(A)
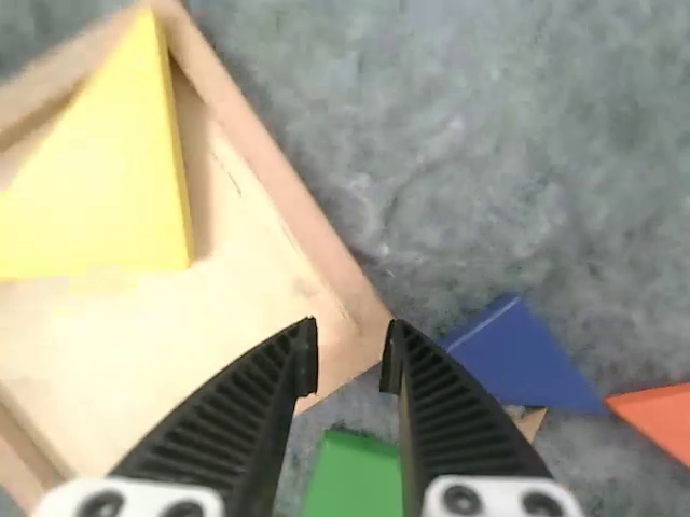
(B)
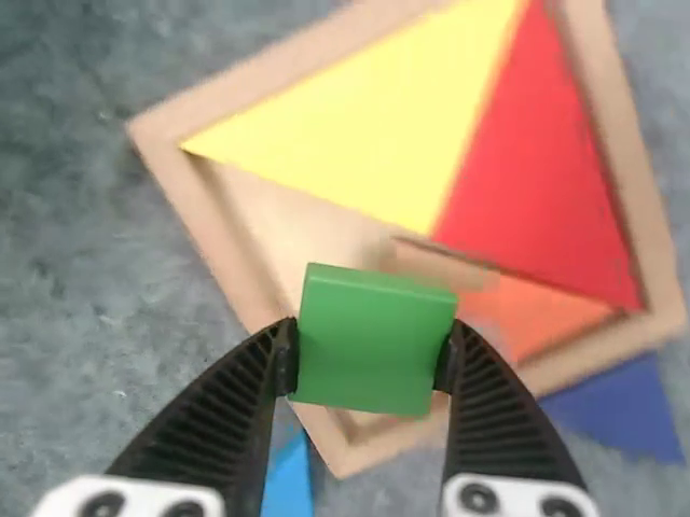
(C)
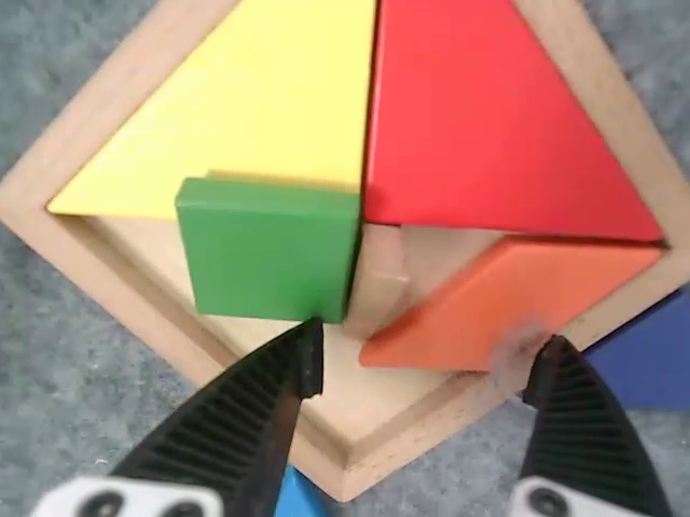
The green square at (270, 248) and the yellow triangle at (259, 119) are 1.1 inches apart.
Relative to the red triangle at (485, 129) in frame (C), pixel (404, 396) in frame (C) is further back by 1.4 inches.
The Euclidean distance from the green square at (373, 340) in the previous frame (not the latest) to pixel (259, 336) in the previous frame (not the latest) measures 1.1 inches.
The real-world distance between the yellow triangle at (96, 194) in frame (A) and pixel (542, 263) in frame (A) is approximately 5.2 inches.
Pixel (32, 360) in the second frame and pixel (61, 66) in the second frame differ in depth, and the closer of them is pixel (61, 66) in the second frame.
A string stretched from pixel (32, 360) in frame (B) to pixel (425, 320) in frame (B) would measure 4.6 inches.
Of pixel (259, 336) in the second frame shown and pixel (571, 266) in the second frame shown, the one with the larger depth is pixel (571, 266) in the second frame shown.
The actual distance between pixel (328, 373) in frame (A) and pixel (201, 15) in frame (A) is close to 4.3 inches.
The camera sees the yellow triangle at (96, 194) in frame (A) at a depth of 5.3 inches.
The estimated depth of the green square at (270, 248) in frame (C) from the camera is 4.1 inches.
